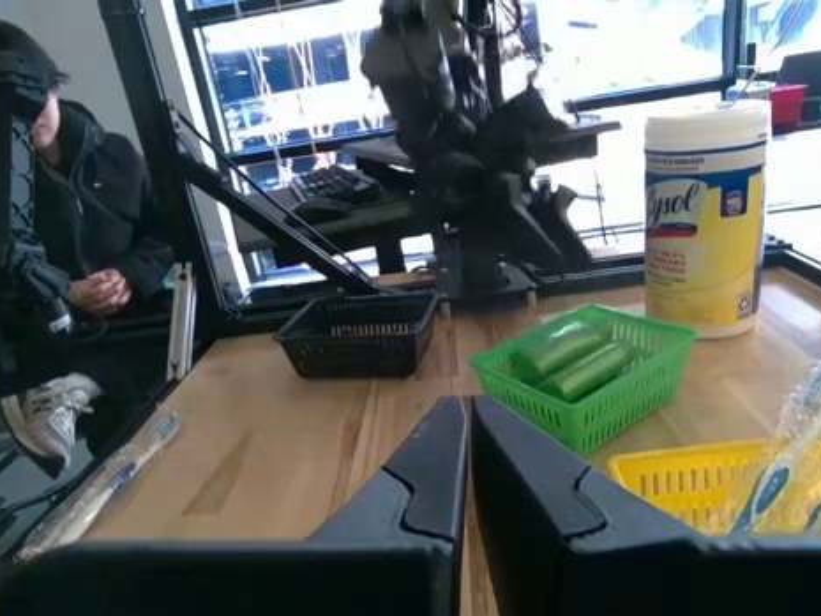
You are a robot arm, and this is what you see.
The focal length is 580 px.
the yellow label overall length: 5.5 in
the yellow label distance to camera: 19.8 in
